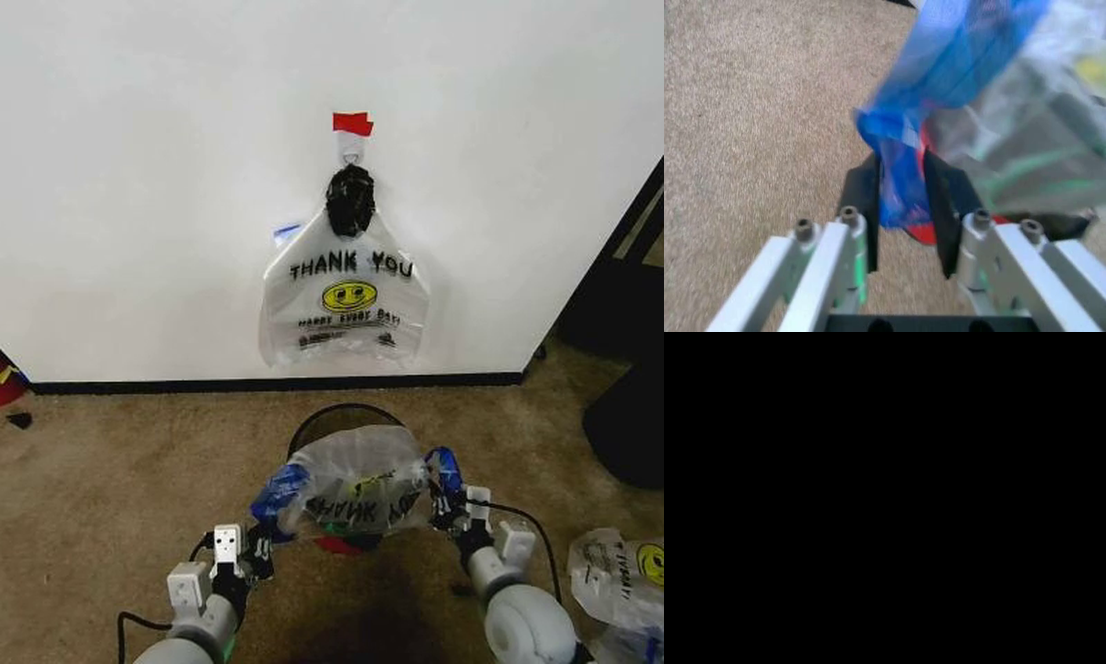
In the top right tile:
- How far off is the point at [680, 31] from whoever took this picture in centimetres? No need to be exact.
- roughly 34 centimeters
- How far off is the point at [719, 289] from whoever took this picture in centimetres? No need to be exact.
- roughly 25 centimeters
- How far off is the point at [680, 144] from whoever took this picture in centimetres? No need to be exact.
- roughly 29 centimeters
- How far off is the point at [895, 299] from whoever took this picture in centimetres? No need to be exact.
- roughly 31 centimeters
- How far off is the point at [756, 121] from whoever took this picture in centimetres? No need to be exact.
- roughly 33 centimeters
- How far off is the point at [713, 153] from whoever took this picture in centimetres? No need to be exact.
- roughly 30 centimeters
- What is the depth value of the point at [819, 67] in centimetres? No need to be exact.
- roughly 39 centimeters
